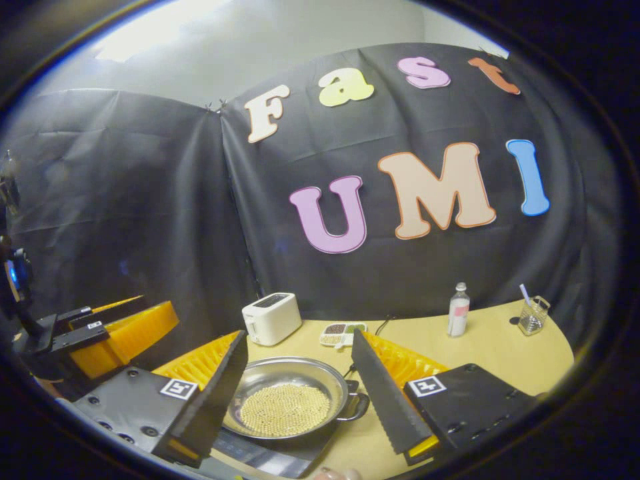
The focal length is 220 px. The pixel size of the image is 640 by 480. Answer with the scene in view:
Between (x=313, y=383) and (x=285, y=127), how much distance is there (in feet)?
3.302

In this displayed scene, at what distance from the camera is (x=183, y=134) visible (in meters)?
0.732

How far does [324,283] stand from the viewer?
84.5 cm

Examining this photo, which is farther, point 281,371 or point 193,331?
point 193,331

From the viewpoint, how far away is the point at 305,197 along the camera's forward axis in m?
0.818

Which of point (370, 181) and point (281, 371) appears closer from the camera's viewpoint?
point (281, 371)

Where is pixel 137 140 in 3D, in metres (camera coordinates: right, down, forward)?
(-0.754, -0.500, 0.566)

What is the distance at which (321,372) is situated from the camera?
1.232ft

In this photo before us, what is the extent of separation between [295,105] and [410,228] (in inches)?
29.11

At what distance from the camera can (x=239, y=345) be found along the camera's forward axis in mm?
117

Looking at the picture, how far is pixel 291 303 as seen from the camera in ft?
2.400

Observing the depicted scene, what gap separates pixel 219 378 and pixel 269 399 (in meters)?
0.408

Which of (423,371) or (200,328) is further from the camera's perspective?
(200,328)

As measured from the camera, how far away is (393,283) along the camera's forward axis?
731 mm

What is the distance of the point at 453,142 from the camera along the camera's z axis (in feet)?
1.850

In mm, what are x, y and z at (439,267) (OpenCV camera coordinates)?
(413, 103, 655)

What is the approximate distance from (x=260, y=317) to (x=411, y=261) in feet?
1.786
